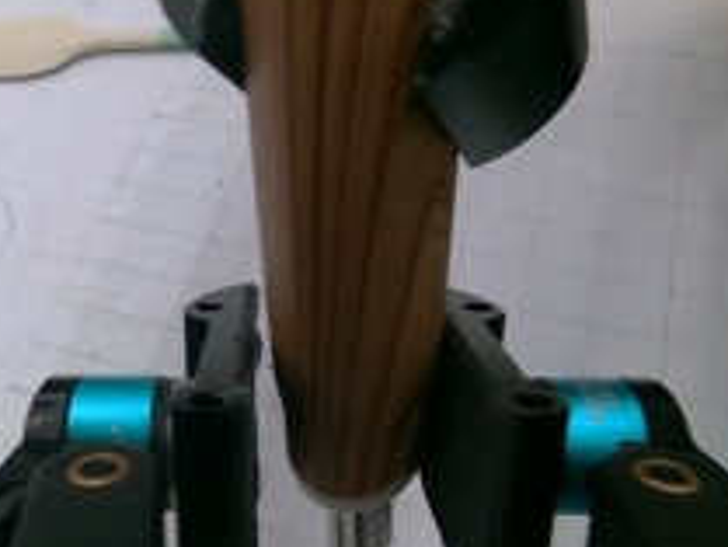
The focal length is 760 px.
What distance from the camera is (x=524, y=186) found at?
303 mm

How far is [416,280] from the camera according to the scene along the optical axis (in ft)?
0.274

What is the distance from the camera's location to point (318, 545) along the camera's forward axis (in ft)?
0.751

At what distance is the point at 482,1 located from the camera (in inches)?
2.81

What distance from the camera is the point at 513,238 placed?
0.290 m

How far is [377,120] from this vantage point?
7.5 cm

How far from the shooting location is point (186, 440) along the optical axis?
0.075 metres

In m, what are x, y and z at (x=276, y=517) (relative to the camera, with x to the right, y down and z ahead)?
(-0.028, 0.077, 0.234)

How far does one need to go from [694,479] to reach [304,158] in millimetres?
48

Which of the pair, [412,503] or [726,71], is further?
[726,71]

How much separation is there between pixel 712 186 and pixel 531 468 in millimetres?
257

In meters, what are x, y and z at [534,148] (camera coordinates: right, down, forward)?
(0.066, -0.049, 0.313)

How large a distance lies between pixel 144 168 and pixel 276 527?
16.1 centimetres

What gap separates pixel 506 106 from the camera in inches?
3.09

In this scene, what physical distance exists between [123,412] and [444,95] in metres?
0.047

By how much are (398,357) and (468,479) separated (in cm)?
1.5

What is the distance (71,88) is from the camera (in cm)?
34.0

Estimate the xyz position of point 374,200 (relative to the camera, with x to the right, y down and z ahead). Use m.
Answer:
(0.001, -0.007, 0.078)

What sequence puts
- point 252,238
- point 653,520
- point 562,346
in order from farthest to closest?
point 252,238 > point 562,346 > point 653,520

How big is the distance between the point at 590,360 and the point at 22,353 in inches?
7.91

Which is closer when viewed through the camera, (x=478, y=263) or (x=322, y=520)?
(x=322, y=520)

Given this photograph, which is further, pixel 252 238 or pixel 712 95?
pixel 712 95

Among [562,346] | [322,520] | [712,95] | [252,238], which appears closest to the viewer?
[322,520]
